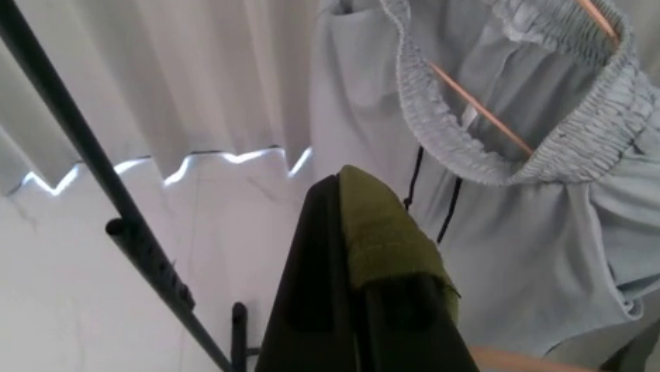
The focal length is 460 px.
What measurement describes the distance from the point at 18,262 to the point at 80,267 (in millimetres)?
200

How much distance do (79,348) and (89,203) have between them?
0.49 meters

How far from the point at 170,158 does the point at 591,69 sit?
4.402 ft

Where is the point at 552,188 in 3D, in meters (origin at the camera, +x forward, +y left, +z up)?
(0.327, -0.154, -0.002)

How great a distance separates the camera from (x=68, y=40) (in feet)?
3.59

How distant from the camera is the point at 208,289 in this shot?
127.4 cm

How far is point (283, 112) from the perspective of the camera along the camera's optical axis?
1.33m

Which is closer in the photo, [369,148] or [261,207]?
[369,148]

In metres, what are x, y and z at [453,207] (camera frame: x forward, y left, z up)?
(0.452, -0.119, -0.022)

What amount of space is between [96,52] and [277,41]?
0.45 metres

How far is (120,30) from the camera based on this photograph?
1.09 m

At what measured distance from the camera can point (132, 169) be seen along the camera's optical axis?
153.8 centimetres

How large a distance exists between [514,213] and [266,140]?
3.946 ft

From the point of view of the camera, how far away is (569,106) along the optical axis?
33.5 cm

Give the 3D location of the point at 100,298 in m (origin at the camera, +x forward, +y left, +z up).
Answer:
(1.255, 0.658, -0.321)

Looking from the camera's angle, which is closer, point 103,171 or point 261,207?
point 103,171

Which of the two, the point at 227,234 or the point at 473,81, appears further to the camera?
the point at 227,234

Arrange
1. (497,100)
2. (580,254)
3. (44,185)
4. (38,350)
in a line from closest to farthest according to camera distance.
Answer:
1. (580,254)
2. (497,100)
3. (38,350)
4. (44,185)

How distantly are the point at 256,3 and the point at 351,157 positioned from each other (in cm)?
65.1

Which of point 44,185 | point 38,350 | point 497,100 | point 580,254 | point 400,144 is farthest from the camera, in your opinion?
point 44,185

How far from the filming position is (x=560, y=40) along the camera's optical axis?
0.32 m

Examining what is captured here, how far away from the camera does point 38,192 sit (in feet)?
4.85

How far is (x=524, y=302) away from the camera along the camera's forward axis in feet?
1.28
